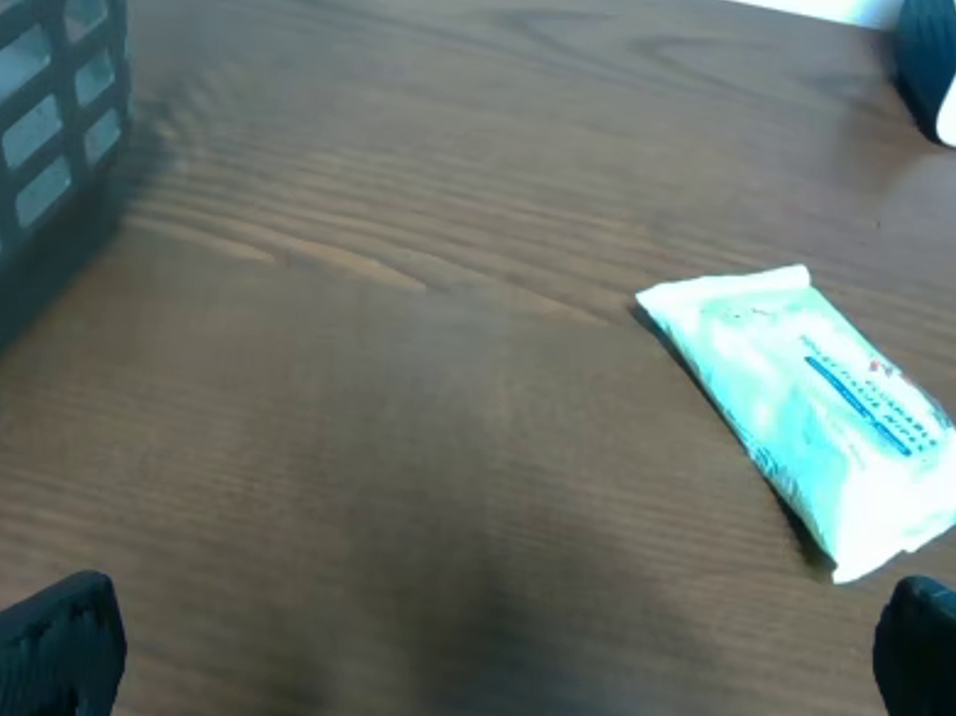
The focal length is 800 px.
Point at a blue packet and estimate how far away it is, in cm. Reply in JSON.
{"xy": [866, 460], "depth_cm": 24.8}
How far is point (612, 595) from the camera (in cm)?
24.0
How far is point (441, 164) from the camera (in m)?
0.374
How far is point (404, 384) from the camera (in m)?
0.283
